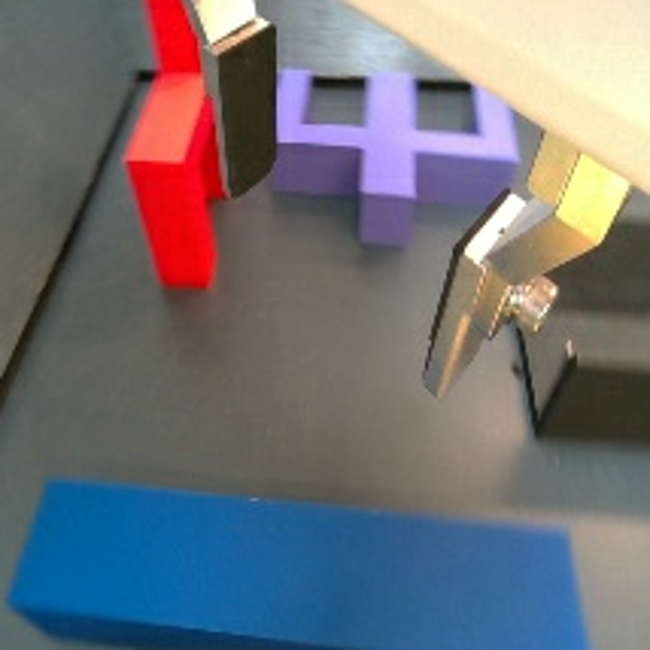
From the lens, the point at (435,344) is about 12.2 cm away.
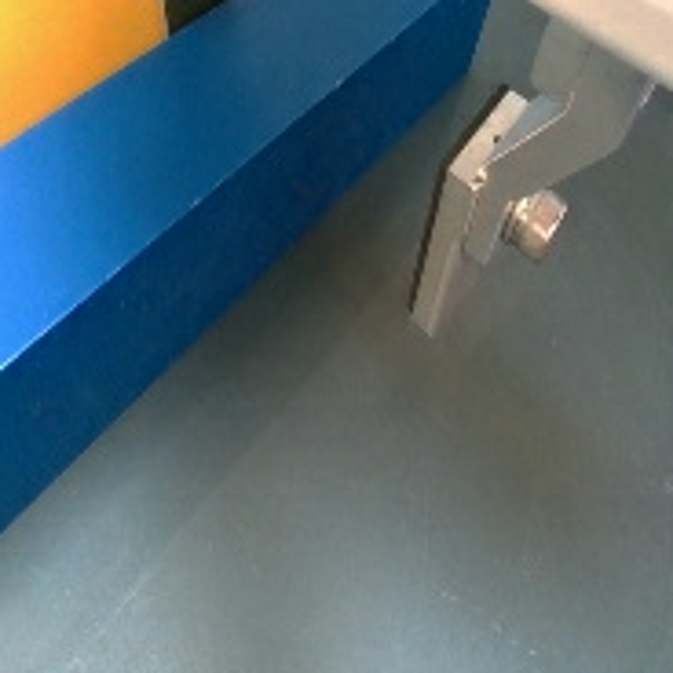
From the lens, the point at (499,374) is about 15.4 cm away.
